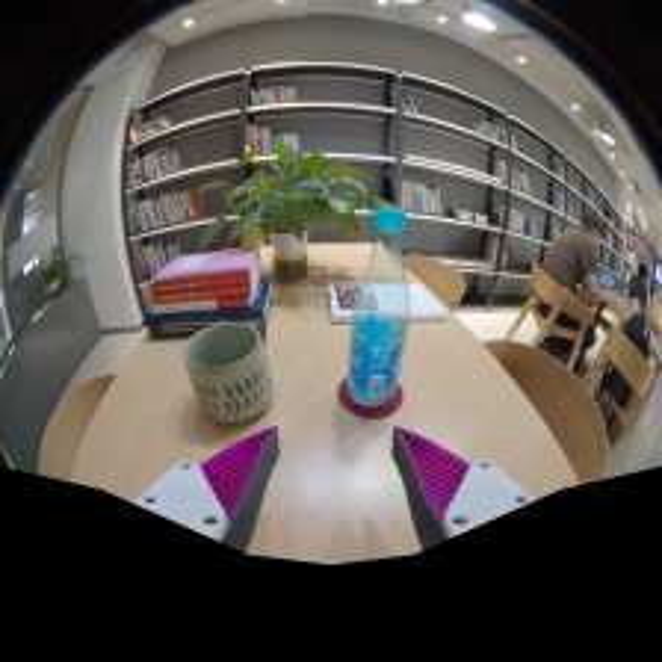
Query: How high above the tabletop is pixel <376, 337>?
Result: around 11 centimetres
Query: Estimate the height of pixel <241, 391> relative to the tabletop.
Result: around 6 centimetres
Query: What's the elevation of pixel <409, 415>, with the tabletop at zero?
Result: around 0 centimetres
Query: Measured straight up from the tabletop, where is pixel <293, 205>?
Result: around 21 centimetres
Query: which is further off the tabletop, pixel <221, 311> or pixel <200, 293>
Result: pixel <200, 293>
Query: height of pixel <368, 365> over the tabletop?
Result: around 7 centimetres
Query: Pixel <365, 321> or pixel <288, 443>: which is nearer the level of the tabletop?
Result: pixel <288, 443>
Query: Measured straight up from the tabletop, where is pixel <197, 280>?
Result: around 10 centimetres
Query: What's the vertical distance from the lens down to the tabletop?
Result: around 25 centimetres
